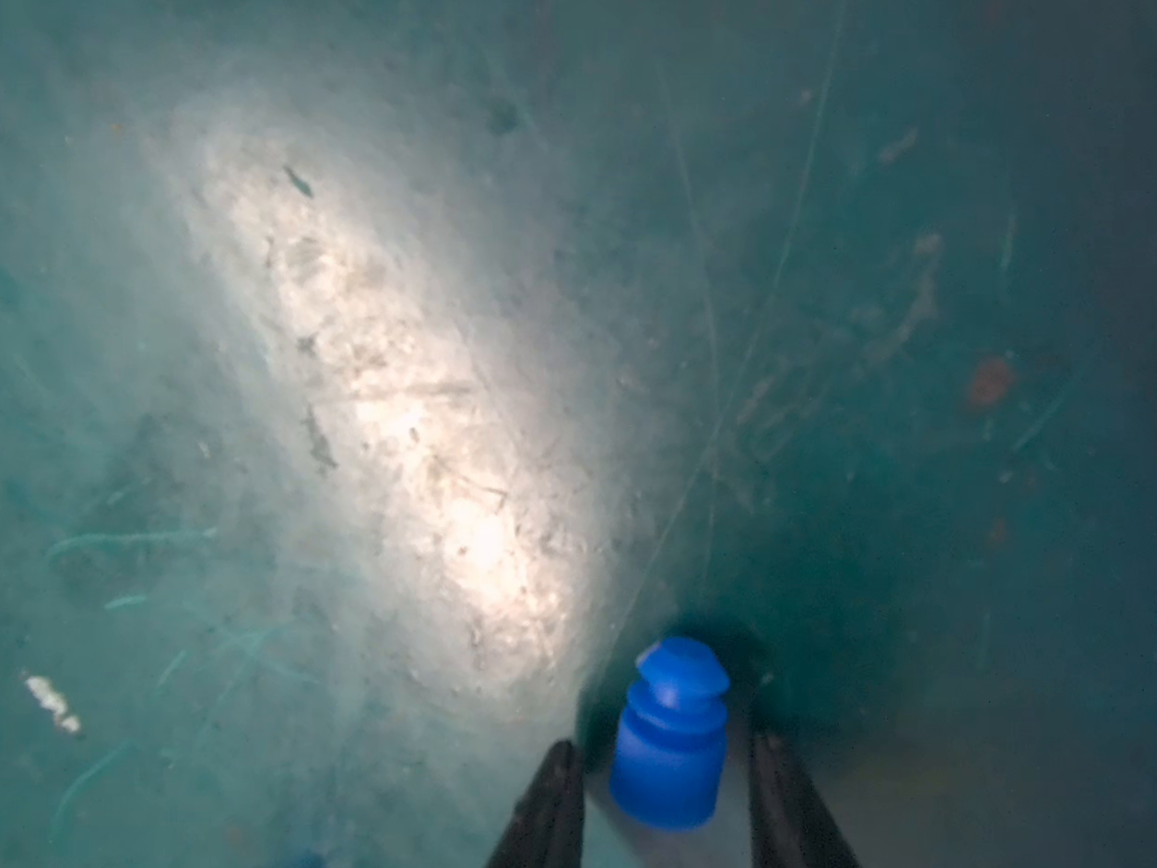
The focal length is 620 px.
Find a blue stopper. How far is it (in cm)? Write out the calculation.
Position in the image: (667, 769)
Endpoints: (619, 724), (725, 742)
Size in pixels = √((725 - 619)² + (742 - 724)²) = 108 px
Real size ≈ 1.5 cm
Depth = focal length · real size / size in pixels = 620 · 1.5 / 108 = 8.6 cm
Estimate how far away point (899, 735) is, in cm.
9.3
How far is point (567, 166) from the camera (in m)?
0.086
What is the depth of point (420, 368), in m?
0.093
